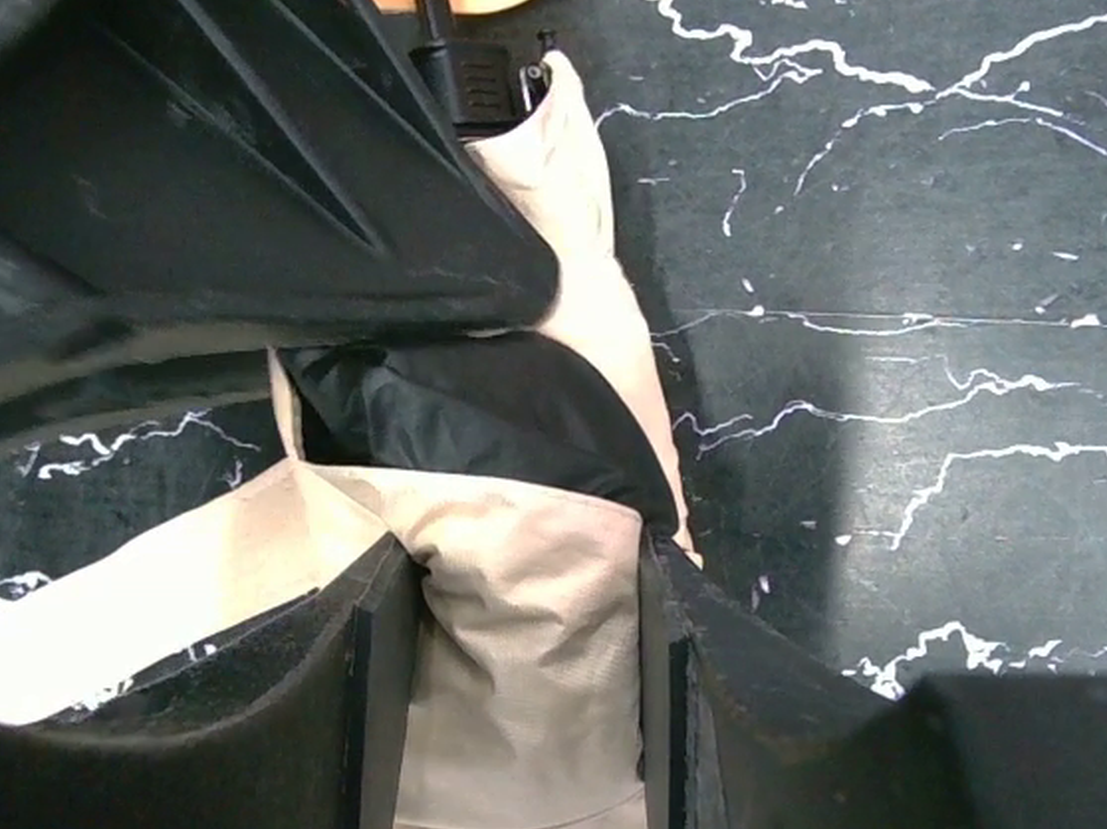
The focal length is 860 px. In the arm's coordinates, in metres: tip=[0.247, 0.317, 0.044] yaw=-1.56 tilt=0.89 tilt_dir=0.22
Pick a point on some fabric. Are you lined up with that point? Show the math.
Fabric: at (520, 814)
Spot straight below the gripper: (527, 548)
Gap right in the image ≈ 0.004 m
Gap up in the image ≈ -0.039 m
Image right, in the arm's axes = (cos(yaw), sin(yaw)) = (cos(-1.56), sin(-1.56)) = (0.011, -1.000)
Image up, in the arm's axes = (-sin(yaw), cos(yaw)) = (1.000, 0.011)
Move = gap right × image right + gap up × image up = 0.004 × (0.011, -1.000) + (-0.039) × (1.000, 0.011) = (-0.039, -0.004) m
Target = tip + move = (0.247, 0.317) + (-0.039, -0.004) = (0.208, 0.313) m
Distance to move = √((-0.039)² + (-0.004)²) = 0.039 m
Lined up (within 0.02 m)? 0.039 ≥ 0.02, so no
